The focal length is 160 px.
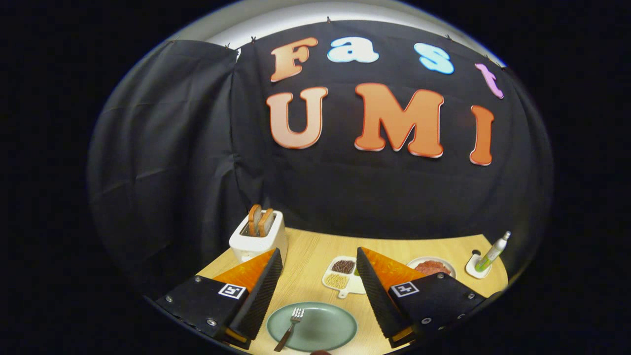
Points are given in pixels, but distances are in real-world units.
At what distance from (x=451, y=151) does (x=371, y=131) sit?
354 millimetres

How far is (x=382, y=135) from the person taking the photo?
1.860 ft

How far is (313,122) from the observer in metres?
0.638

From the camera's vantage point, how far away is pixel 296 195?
0.809 metres

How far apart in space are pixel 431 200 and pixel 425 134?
32.1 centimetres

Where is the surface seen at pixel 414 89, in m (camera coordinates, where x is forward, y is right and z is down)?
(0.445, 0.371, -0.425)

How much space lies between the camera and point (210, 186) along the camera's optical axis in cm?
69.2

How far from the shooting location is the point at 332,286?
1.236 feet

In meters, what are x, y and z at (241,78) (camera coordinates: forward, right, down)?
(0.627, -0.439, -0.675)

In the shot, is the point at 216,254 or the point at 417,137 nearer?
the point at 417,137

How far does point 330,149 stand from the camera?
26.08 inches

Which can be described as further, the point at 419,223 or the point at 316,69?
the point at 419,223

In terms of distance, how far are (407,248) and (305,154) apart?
64.9 cm

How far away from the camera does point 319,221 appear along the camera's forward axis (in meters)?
0.817

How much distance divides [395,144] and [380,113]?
15.2 centimetres

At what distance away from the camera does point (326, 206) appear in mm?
772

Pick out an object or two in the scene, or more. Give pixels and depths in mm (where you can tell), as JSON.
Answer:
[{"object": "wooden bench", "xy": [305, 257], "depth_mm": 538}, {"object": "slim metal fork", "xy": [294, 319]}]

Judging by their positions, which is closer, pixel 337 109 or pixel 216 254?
pixel 337 109
